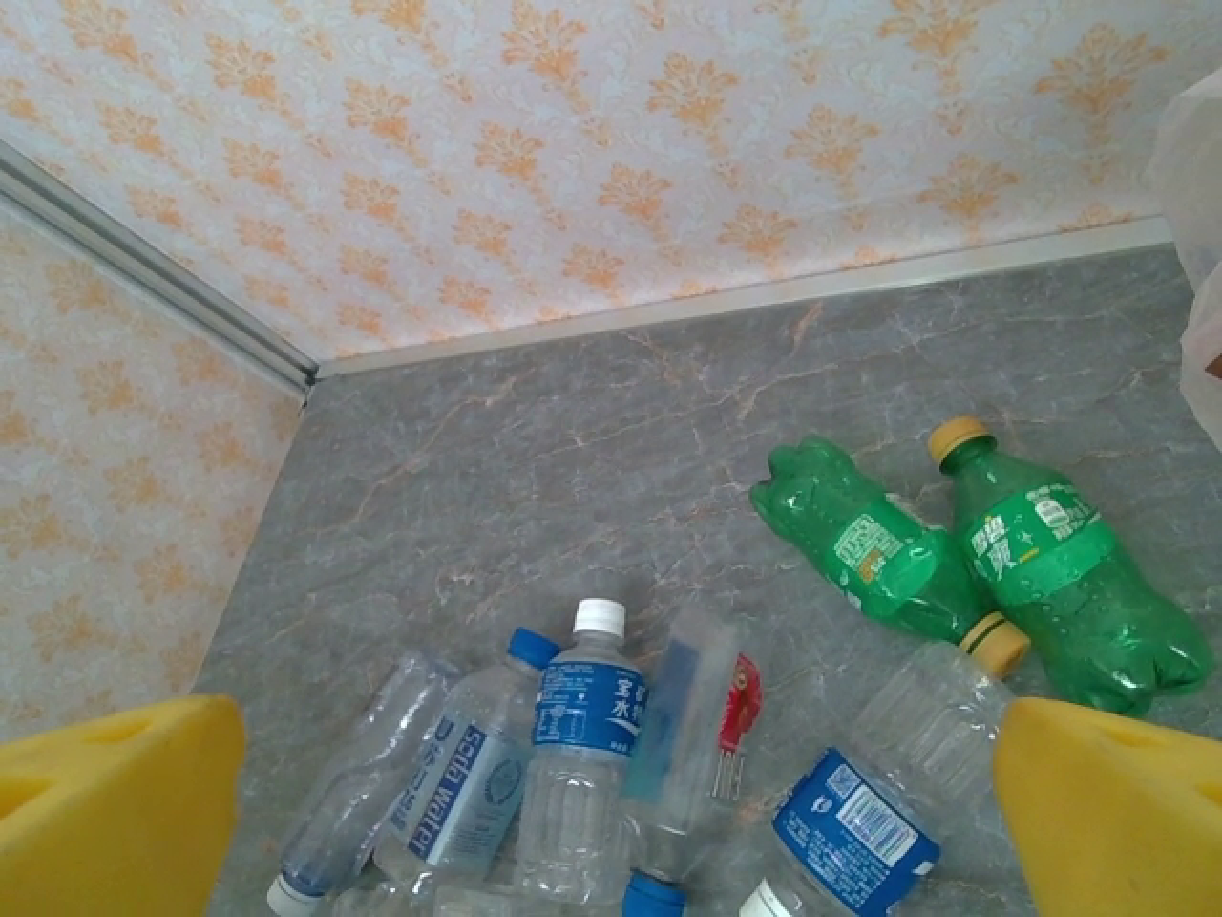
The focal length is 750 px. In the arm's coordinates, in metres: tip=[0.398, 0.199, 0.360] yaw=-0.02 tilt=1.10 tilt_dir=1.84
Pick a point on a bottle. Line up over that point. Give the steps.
Bottle: pixel (1114, 644)
Going straight down, the gripper lands at: (978, 876)
Gap right in the picture ≈ 0.080 m
Gap up in the picture ≈ 0.081 m
Picture right, in the arm's axes = (cos(yaw), sin(yaw)) = (cos(-0.02), sin(-0.02)) = (1.000, -0.020)
Picture up, in the arm's axes = (-sin(yaw), cos(yaw)) = (0.020, 1.000)
Move = gap right × picture right + gap up × picture up = 0.080 × (1.000, -0.020) + 0.081 × (0.020, 1.000) = (0.082, 0.079) m
Goal = tip + move = (0.398, 0.199) + (0.082, 0.079) = (0.480, 0.278) m
Length of the move = √(0.082² + 0.079²) = 0.114 m
Lined up already (within 0.02 m)? 0.114 ≥ 0.02, so no
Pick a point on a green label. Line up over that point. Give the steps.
Green label: pixel (1041, 539)
Going straight down, the gripper lands at: (978, 876)
Gap right in the picture ≈ 0.066 m
Gap up in the picture ≈ 0.130 m
Picture right, in the arm's axes = (cos(yaw), sin(yaw)) = (cos(-0.02), sin(-0.02)) = (1.000, -0.020)
Picture up, in the arm's axes = (-sin(yaw), cos(yaw)) = (0.020, 1.000)
Move = gap right × picture right + gap up × picture up = 0.066 × (1.000, -0.020) + 0.130 × (0.020, 1.000) = (0.069, 0.129) m
Goal = tip + move = (0.398, 0.199) + (0.069, 0.129) = (0.467, 0.328) m
Length of the move = √(0.069² + 0.129²) = 0.146 m
Lined up already (within 0.02 m)? 0.146 ≥ 0.02, so no
